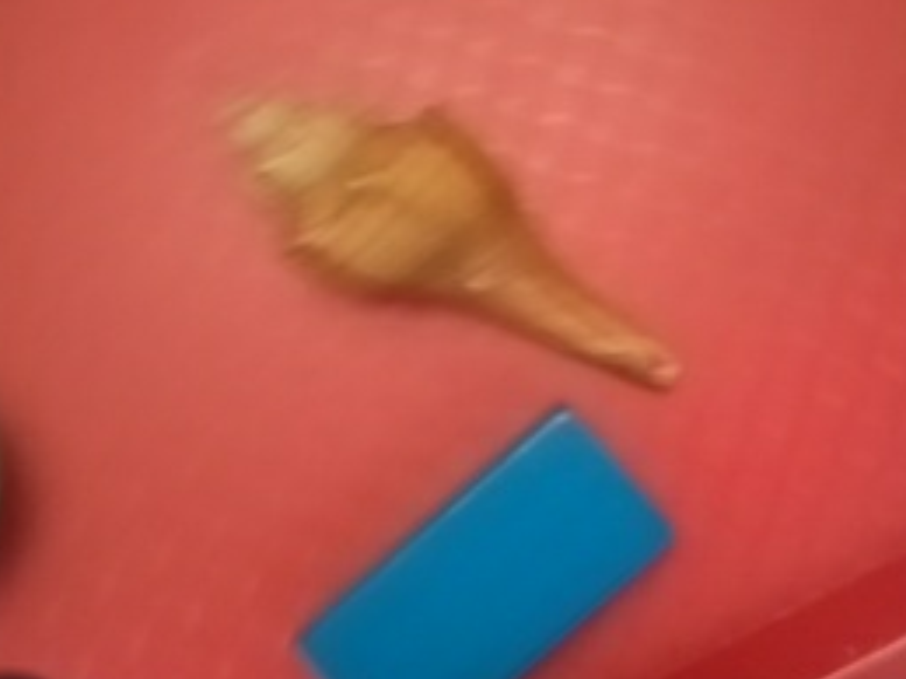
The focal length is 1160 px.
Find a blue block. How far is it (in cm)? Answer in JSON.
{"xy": [554, 526], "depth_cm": 19.2}
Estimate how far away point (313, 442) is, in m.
0.206
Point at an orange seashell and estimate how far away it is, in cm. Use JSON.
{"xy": [397, 204], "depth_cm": 18.1}
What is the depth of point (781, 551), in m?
0.205
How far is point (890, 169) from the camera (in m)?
0.207
